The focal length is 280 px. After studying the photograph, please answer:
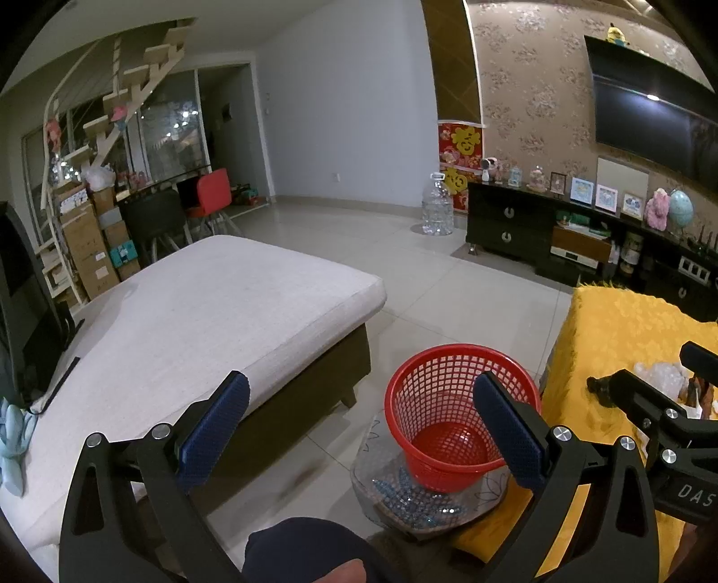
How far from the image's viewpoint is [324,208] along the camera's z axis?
9.307ft

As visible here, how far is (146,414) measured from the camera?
28.8 cm

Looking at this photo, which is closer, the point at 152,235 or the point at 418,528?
the point at 418,528

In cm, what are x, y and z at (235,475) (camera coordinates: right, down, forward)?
(-26.7, 38.2, 46.6)

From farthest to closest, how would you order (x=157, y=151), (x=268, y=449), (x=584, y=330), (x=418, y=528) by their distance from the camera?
(x=157, y=151) > (x=268, y=449) > (x=584, y=330) > (x=418, y=528)

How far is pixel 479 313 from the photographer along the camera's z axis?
1.103 meters

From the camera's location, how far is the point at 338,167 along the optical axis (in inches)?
100.54

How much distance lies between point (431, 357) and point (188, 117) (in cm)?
360.5

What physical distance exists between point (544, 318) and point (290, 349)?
3.541ft

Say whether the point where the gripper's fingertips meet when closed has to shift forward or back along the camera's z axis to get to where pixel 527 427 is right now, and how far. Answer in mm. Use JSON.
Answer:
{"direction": "back", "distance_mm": 61}

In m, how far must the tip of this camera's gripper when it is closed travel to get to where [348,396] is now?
0.675

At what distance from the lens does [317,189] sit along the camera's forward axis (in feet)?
9.554

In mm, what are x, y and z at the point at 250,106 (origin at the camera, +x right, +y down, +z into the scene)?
(-1469, -2591, 2864)

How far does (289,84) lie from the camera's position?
232.4 centimetres

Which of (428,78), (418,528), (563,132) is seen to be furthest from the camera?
(428,78)

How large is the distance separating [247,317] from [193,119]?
11.019ft

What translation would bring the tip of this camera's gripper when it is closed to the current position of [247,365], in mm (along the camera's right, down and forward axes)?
(-168, 67, 256)

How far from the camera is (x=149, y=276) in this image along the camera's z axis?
0.699 meters

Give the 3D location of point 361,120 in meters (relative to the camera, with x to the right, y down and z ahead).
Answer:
(0.016, -1.562, 2.078)

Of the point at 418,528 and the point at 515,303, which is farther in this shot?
the point at 515,303

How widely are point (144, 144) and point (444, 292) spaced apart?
3327mm

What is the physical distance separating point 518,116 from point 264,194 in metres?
3.352

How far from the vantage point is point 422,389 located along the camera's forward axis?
16.72 inches

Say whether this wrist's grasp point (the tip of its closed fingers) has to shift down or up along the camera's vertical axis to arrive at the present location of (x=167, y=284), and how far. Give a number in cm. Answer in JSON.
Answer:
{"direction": "up", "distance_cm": 7.2}

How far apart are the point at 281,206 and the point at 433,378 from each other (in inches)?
131.24

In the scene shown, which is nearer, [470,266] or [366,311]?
[366,311]

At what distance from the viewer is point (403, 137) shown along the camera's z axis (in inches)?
75.46
